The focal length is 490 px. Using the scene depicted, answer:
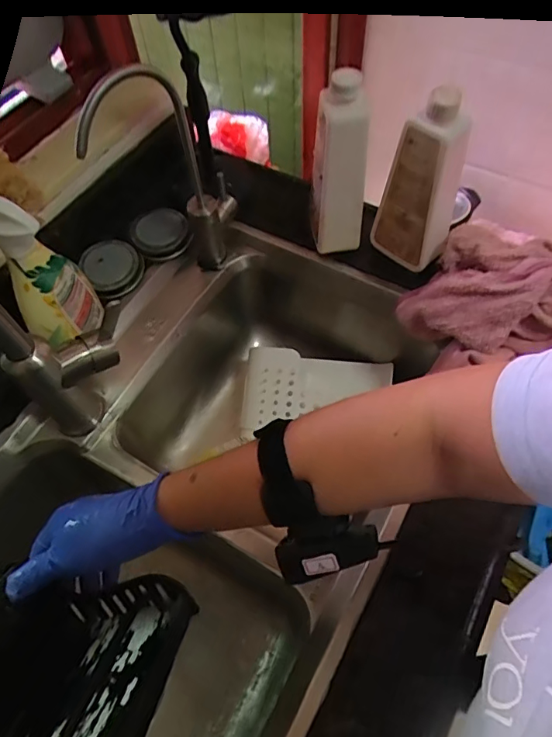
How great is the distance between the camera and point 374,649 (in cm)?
41.7

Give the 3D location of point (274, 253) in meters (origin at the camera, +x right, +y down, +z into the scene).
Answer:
(-0.002, -0.158, 0.676)

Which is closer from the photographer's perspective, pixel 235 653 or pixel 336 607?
pixel 336 607

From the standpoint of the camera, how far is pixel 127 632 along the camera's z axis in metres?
0.372

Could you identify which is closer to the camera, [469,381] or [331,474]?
[469,381]

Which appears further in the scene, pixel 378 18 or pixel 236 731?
pixel 378 18

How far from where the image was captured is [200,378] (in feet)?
2.568

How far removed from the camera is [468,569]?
442 mm

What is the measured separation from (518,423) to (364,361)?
0.493m

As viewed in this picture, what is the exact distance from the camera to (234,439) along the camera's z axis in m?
0.678

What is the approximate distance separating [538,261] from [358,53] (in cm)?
205.0

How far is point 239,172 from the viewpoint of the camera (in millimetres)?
739

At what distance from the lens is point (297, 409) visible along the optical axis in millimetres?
663

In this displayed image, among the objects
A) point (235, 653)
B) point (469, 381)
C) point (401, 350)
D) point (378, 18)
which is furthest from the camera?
point (378, 18)

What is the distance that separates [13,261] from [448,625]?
517mm

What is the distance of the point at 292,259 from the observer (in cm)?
66.2

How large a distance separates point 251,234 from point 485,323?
13.32 inches

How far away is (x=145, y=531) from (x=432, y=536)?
25.6cm

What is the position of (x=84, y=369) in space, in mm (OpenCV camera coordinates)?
(-186, 1, 479)

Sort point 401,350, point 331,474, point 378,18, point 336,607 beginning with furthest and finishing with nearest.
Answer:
point 378,18
point 401,350
point 336,607
point 331,474

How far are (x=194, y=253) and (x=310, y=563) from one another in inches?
18.31

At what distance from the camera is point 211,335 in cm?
77.4

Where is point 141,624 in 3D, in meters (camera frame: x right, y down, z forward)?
(-0.102, 0.195, 0.374)
